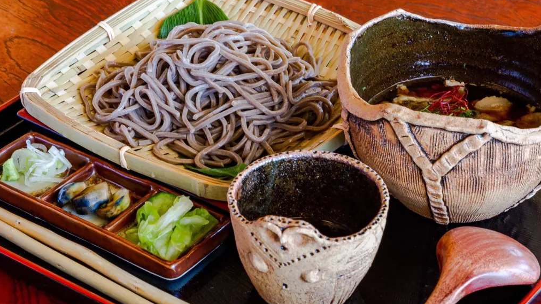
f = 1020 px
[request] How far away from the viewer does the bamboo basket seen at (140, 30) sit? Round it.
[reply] 77 centimeters or so.
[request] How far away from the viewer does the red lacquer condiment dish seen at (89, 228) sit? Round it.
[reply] 60 centimeters or so.
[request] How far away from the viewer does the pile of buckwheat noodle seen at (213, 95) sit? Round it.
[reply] 72 centimeters or so.
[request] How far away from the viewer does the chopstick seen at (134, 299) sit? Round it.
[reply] 55 centimeters or so.
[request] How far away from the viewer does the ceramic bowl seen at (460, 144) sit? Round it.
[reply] 55 centimeters or so.
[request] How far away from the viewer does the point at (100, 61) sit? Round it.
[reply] 75 centimeters or so.
